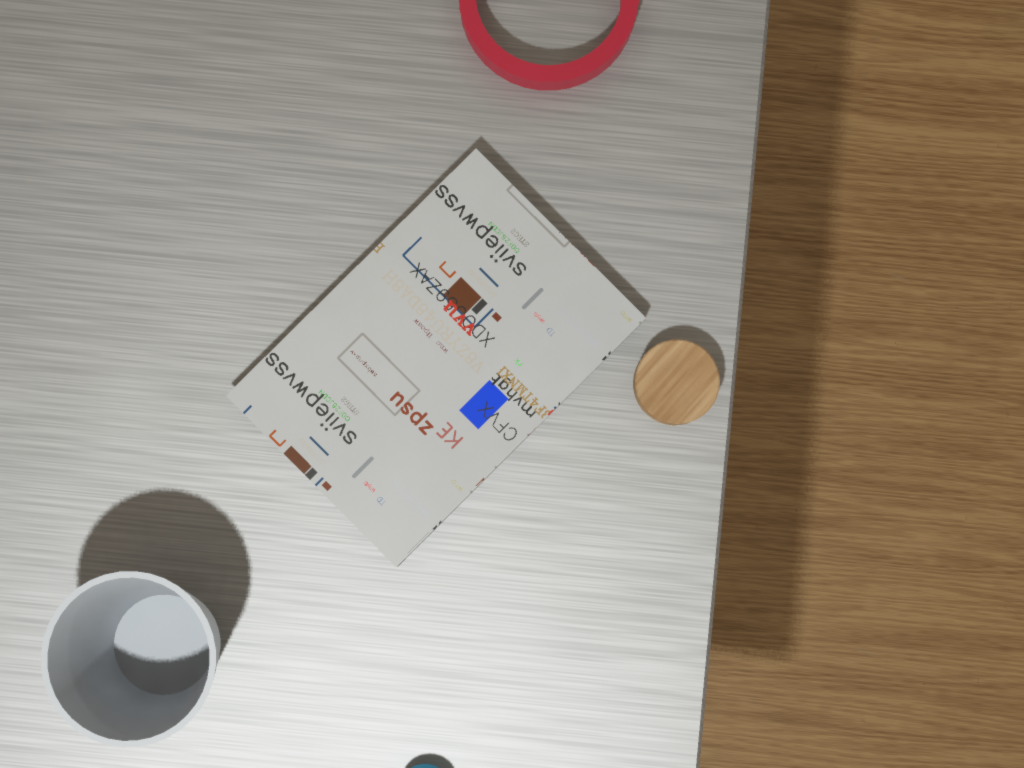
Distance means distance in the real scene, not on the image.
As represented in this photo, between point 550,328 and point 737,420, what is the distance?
69.5 centimetres

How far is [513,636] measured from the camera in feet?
3.666

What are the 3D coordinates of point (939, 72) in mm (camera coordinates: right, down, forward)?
(356, -260, 1796)

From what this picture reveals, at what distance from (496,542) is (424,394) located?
0.284 feet

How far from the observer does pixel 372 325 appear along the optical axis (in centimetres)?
110.8

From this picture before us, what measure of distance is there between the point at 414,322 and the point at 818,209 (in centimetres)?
75.6

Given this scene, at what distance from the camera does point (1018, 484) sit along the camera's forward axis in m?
1.777

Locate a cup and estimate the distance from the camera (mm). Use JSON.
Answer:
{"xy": [129, 658], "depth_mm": 1113}

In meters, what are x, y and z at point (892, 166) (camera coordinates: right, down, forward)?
(0.316, -0.181, 1.792)

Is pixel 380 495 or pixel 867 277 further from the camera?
pixel 867 277

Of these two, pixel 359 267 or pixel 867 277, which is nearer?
pixel 359 267

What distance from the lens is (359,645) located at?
111.7 cm

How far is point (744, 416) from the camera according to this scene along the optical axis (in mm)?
1780

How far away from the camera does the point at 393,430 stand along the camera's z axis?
1.105 metres

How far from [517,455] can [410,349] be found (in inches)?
3.12

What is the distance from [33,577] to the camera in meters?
1.119

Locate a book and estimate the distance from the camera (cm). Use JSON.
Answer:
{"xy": [436, 357], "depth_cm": 110.7}

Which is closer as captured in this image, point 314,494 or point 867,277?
point 314,494

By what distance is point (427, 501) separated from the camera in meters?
1.103
